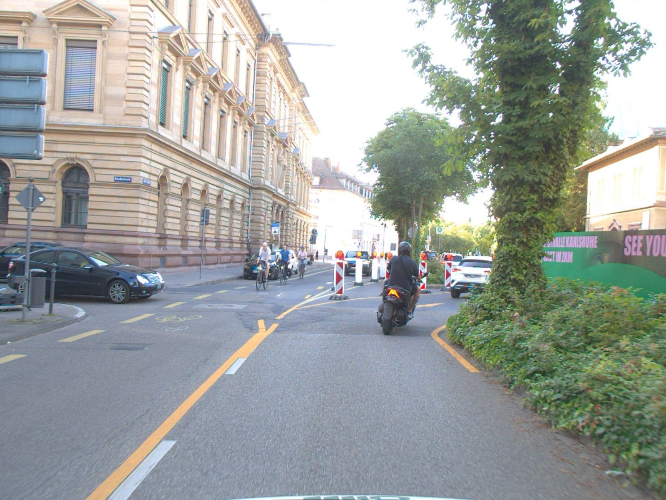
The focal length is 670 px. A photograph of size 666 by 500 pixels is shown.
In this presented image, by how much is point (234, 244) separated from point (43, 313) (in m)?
30.0

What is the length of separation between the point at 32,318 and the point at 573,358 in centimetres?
1062

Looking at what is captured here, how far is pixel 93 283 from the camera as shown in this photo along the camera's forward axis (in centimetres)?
1816

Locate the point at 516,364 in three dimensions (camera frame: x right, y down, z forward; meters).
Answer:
(2.22, 1.32, 8.20)

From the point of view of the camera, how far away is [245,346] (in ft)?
35.3

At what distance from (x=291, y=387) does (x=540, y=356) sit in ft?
9.05

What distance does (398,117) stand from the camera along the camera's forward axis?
127 ft

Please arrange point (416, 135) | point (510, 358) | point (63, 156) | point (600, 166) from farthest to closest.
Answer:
point (600, 166)
point (416, 135)
point (63, 156)
point (510, 358)

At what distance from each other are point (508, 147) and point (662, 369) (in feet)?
16.9

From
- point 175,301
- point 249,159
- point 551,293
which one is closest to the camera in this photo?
point 551,293

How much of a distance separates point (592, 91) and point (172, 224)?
77.6 ft

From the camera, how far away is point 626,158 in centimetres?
5392

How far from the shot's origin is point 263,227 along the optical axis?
49.6 m

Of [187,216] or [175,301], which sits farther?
[187,216]

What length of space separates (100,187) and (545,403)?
23.8m

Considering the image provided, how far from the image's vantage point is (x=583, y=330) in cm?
799

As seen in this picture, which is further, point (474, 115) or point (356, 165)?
point (356, 165)

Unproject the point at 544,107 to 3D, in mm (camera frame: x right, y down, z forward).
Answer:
(3274, -2110, 10471)

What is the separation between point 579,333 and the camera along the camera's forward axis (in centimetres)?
786

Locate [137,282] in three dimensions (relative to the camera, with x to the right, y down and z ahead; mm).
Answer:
(-5268, 834, 17992)

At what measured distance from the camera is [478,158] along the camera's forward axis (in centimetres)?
1193

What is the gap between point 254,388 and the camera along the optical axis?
760cm
